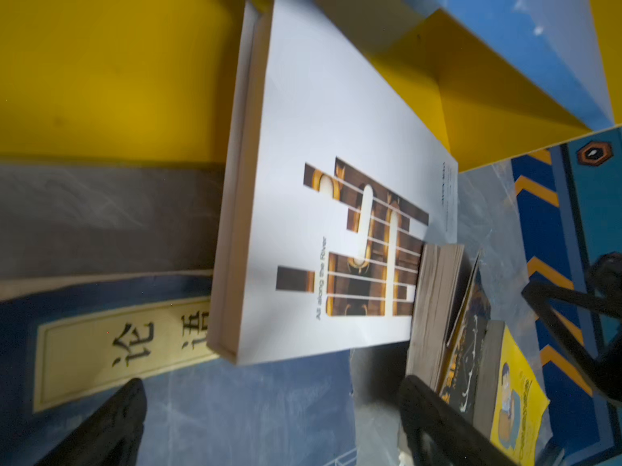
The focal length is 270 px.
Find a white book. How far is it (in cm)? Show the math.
Location: (342, 172)
Opposite edges: (323, 352), (358, 51)
Size in pixels = sqrt((358 - 323)**2 + (352 - 51)**2) = 303 px
Actual size ~ 17.0 cm
Distance = focal length * actual size / size in pixels = 270 * 17.0 / 303 = 15.1 cm
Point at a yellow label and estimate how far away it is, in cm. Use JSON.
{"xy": [99, 349], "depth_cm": 10.8}
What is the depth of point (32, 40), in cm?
11.9
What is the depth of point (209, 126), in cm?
16.3
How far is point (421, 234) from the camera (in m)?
0.230
